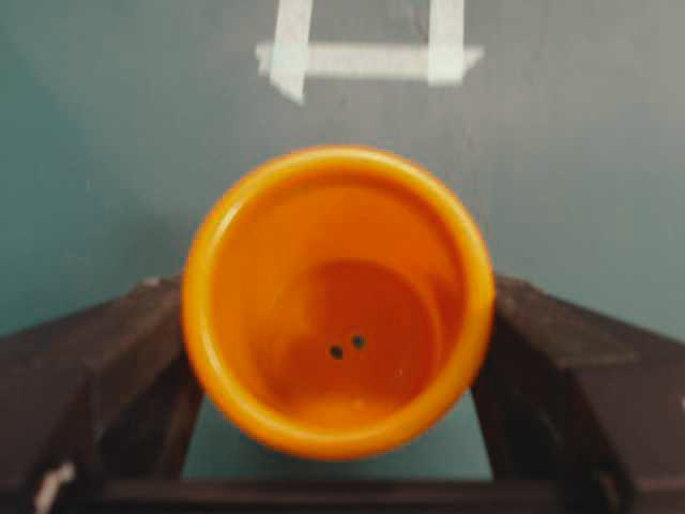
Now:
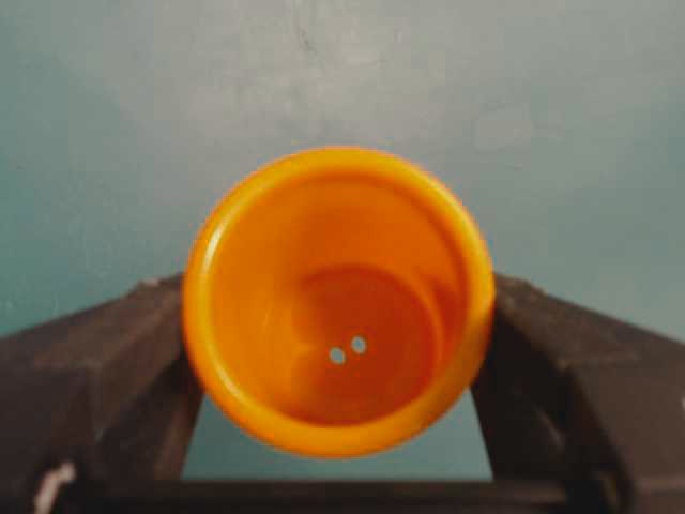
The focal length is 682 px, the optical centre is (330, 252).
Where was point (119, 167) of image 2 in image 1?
hidden
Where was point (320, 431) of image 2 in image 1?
moved
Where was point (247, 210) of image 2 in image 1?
moved
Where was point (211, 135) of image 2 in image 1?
hidden
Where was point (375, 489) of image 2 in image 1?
on the gripper
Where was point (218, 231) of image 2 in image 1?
moved
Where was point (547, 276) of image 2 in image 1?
out of view
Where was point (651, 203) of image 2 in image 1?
out of view
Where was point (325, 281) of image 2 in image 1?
moved
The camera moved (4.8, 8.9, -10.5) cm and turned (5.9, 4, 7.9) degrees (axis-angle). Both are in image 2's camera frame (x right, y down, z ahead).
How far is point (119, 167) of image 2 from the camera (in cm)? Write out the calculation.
Match in image 1: hidden, so can't triangulate
Estimated depth ≈ 27.2 cm
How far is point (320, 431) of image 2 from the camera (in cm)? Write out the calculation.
Match in image 1: it moved, so can't triangulate
Estimated depth ≈ 11.2 cm
